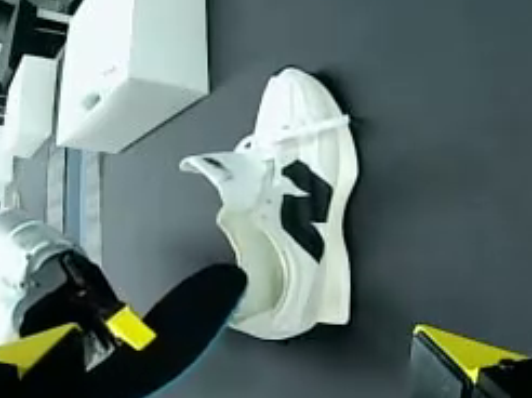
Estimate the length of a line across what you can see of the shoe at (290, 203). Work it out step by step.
Actual size ≈ 14.2 cm
Edges: (220, 226), (354, 184)
Size in the image = √((354 - 220)² + (226 - 184)²) = 140 px
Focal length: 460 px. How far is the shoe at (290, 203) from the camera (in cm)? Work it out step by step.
Distance = focal length × actual size / size in the image = 460 × 14.2 / 140 = 46.7 cm
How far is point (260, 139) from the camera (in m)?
0.459
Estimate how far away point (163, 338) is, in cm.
36.1
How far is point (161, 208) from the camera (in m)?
0.799
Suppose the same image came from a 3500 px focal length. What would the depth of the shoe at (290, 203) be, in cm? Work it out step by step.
Distance = focal length × actual size / size in the image = 3500 × 14.2 / 140 = 355.0 cm
